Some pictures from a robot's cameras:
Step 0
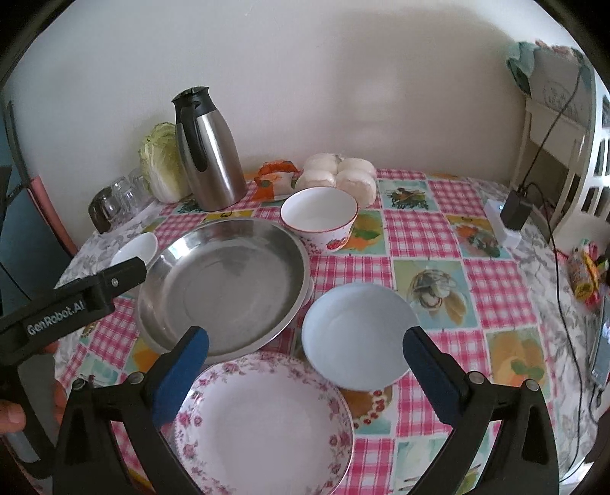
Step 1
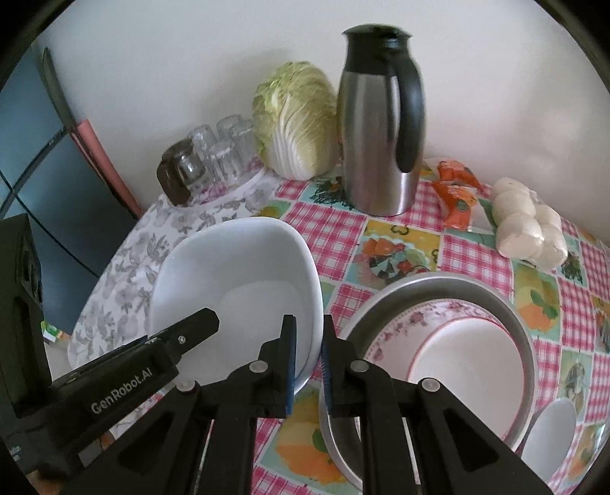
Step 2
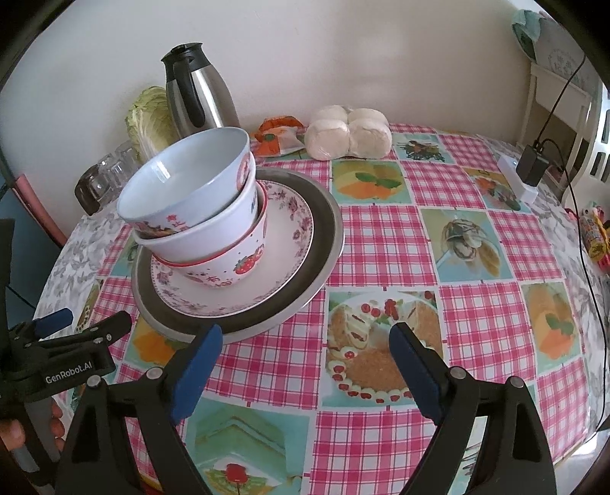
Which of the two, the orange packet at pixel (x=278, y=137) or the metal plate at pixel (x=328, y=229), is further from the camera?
the orange packet
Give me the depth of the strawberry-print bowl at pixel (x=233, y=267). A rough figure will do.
0.18 meters
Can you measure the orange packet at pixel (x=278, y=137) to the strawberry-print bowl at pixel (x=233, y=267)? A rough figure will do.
0.30 meters
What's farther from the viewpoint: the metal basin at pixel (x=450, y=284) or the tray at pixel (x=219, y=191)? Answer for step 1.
the tray
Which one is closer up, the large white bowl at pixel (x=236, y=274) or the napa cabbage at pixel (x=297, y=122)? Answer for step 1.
the large white bowl
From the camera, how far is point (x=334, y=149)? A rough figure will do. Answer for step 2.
0.35 meters
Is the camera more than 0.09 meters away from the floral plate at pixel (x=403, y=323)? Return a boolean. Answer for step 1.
true
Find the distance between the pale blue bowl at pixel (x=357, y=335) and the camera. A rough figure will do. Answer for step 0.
0.24 meters
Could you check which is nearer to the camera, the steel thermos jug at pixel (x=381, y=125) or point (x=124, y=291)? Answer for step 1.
the steel thermos jug at pixel (x=381, y=125)
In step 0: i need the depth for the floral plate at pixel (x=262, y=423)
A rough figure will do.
0.20 meters
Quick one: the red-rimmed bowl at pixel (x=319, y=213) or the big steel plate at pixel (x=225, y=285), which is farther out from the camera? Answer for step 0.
the red-rimmed bowl
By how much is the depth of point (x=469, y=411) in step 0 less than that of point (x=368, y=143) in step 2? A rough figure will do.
0.29 meters
